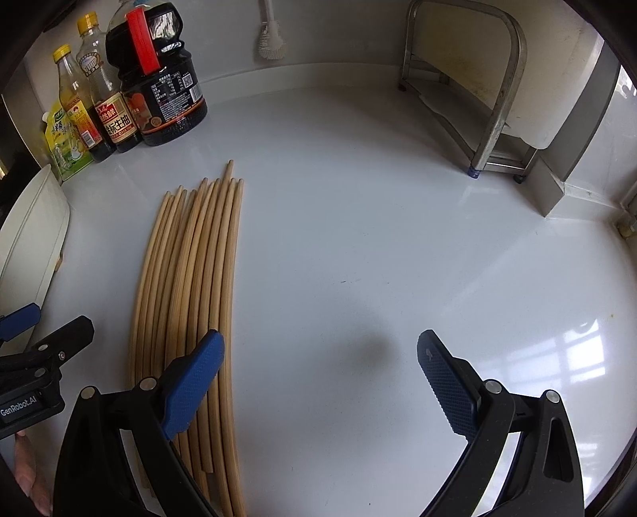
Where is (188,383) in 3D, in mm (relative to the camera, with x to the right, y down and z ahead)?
(-50, 43, 76)

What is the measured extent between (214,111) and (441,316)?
364mm

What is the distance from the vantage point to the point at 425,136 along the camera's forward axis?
0.218 meters

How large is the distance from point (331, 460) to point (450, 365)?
0.078 m

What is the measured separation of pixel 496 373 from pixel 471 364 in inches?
0.83

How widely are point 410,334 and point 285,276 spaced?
0.081 meters

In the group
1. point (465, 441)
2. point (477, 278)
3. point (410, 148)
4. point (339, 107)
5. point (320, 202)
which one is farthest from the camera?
point (339, 107)

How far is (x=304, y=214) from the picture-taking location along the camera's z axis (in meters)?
0.168

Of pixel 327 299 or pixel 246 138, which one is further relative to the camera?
pixel 246 138

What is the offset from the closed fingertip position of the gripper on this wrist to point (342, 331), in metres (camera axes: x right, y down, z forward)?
(0.011, -0.004, 0.001)

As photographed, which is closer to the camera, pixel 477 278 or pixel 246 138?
pixel 477 278

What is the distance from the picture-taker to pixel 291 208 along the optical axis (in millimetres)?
171

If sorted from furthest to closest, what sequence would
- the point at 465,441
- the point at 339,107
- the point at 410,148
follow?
the point at 339,107
the point at 410,148
the point at 465,441

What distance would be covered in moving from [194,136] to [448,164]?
287 millimetres

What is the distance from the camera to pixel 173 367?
0.078 m

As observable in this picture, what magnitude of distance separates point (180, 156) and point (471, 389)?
1.006 feet

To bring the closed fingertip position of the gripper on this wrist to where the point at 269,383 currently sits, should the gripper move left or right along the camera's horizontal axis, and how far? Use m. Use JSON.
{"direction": "left", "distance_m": 0.028}

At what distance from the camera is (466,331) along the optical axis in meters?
0.126

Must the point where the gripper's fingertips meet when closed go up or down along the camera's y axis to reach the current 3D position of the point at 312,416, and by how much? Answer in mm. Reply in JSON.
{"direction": "down", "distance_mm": 38}

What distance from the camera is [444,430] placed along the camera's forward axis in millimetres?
101

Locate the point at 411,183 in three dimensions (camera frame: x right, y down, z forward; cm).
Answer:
(7.5, -7.1, 18.1)

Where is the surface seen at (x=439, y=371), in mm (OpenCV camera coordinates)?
(49, 41, 86)

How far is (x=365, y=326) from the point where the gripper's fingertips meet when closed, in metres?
0.025

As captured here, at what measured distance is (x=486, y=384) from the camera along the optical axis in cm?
6.5

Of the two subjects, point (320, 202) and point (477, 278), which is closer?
point (477, 278)

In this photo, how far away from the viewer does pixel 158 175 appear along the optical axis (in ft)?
0.677

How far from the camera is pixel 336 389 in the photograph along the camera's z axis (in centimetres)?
11.6
